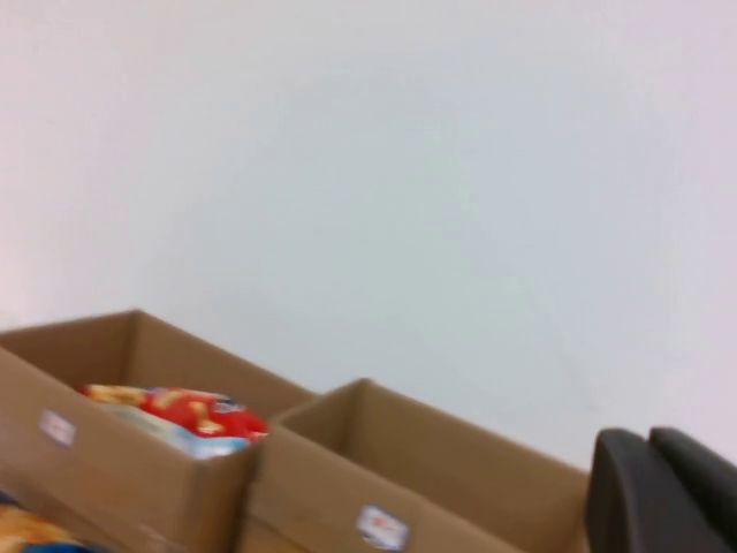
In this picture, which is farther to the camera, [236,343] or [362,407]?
[236,343]

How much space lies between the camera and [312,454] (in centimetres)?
56.2

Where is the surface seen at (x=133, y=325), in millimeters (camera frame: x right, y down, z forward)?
(-289, 44, 870)

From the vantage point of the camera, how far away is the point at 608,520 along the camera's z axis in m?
0.106

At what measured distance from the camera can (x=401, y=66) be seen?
28.22 inches

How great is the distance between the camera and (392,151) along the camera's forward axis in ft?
2.397

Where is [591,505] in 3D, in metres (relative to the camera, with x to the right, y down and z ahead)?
(0.038, 0.036, 0.119)

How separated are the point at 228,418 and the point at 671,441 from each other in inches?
24.78

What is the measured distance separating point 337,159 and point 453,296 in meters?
0.196

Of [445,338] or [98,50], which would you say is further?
[98,50]

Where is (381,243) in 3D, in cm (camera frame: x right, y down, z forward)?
(1.7, -5.0, 74.7)

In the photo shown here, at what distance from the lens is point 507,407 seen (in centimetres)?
70.2

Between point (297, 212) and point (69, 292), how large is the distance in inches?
15.01

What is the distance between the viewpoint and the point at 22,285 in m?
1.002

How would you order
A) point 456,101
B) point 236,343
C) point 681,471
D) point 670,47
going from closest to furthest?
1. point 681,471
2. point 670,47
3. point 456,101
4. point 236,343

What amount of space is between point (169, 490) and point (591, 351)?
0.398m

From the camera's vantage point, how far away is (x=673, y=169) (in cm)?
61.6

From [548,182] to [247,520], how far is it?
41.2cm

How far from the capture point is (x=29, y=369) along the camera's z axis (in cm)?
64.0

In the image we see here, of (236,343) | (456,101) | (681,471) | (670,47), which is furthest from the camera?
(236,343)

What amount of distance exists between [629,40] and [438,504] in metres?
0.476

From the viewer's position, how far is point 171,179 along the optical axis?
2.836ft
